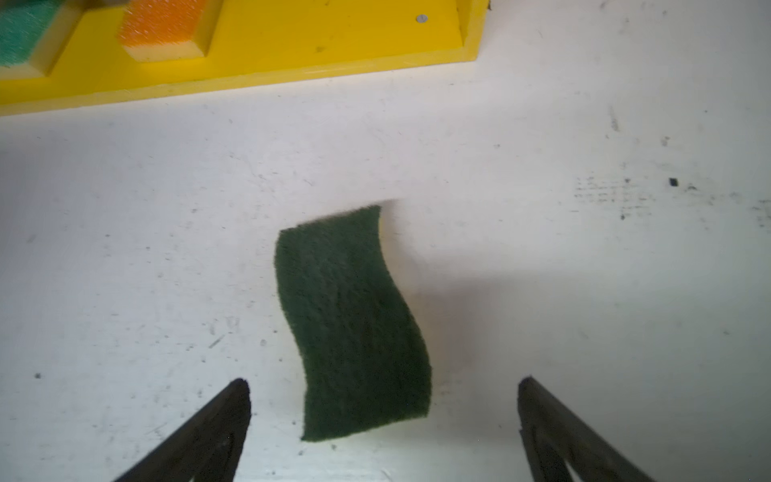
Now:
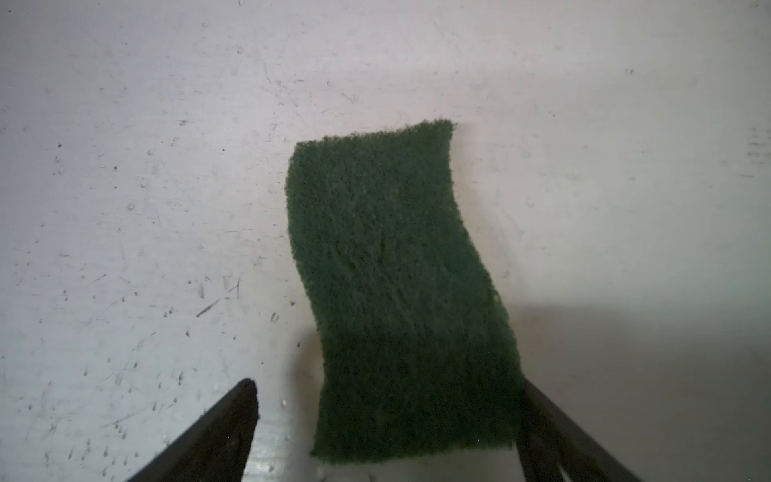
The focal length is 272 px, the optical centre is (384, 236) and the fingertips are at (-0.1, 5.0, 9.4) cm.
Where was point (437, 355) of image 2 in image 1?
[376, 362]
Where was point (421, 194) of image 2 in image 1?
[361, 257]
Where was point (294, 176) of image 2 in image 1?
[279, 254]
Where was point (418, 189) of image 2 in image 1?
[360, 254]
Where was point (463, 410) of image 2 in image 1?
[395, 395]
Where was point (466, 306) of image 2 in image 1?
[393, 327]
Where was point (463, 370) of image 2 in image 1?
[393, 369]
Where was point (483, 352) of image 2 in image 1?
[405, 356]
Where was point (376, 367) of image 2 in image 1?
[338, 375]
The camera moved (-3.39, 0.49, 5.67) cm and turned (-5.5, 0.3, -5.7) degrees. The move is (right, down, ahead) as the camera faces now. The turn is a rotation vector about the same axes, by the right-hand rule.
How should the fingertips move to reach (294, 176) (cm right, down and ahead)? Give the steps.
Same point in image 1: (279, 254)
Lens distortion: small, but non-square pixels can throw off triangulation
Depth by eye ≈ 10.8 cm
Right of the camera ≈ -3.6 cm
Down from the camera ≈ -2.2 cm
Offset = (right, down, depth) - fingertips = (-3.6, -2.2, 10.8) - (-0.1, 5.0, 9.4) = (-3.5, -7.2, 1.4) cm
Between the fingers? no
